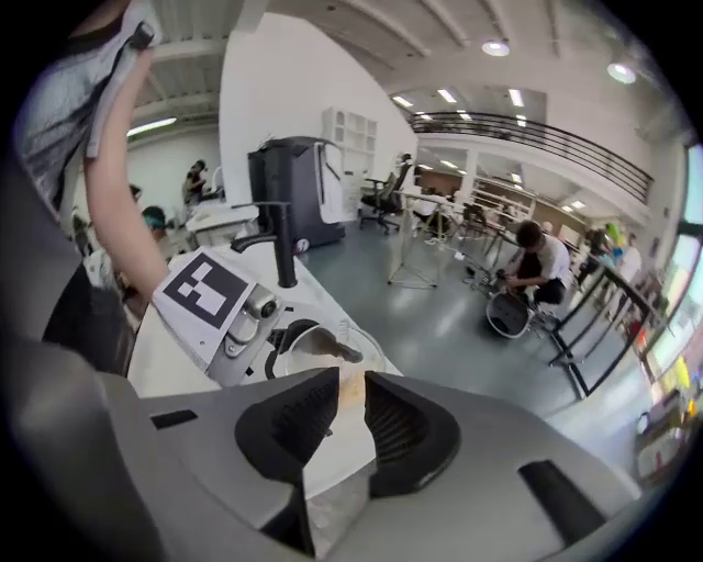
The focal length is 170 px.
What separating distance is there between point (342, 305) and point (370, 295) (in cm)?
23.0

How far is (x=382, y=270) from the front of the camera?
145.6 cm

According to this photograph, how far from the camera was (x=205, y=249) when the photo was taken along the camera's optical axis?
0.376 ft

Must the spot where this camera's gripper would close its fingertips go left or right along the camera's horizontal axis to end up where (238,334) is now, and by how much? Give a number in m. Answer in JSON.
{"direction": "left", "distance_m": 0.093}

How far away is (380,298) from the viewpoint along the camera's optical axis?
3.763ft

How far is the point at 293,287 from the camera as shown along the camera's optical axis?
1.155ft

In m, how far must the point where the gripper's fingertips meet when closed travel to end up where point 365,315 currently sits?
0.911

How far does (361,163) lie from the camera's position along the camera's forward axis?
2635mm

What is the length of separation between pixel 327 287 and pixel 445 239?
2.228 m

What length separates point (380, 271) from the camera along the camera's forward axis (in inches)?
56.44

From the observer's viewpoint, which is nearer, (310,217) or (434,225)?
(310,217)

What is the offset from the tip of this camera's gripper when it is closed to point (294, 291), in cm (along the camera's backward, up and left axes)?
(-23.6, 3.9, 11.9)

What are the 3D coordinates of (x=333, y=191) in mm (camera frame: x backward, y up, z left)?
(-1480, 911, 198)

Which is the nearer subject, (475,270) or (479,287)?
(479,287)

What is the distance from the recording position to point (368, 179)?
2.034 m

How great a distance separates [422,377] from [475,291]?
1.058 m

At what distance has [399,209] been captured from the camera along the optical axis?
2.188m

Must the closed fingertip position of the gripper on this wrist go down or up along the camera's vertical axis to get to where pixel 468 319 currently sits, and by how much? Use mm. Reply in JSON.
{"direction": "down", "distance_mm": 194}

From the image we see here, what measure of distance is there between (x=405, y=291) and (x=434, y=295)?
23.3 cm

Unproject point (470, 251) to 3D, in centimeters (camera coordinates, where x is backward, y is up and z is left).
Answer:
(-215.8, 49.5, -175.6)

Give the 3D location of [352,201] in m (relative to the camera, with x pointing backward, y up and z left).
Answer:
(-2.559, 1.380, 0.028)

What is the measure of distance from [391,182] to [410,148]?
2.559 metres

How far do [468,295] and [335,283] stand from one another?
1121 mm

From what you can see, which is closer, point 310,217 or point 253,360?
point 253,360

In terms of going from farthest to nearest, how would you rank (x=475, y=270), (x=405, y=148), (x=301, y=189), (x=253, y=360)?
1. (x=405, y=148)
2. (x=475, y=270)
3. (x=301, y=189)
4. (x=253, y=360)

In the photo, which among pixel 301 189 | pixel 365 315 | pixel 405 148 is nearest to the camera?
pixel 365 315

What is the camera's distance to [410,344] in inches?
33.54
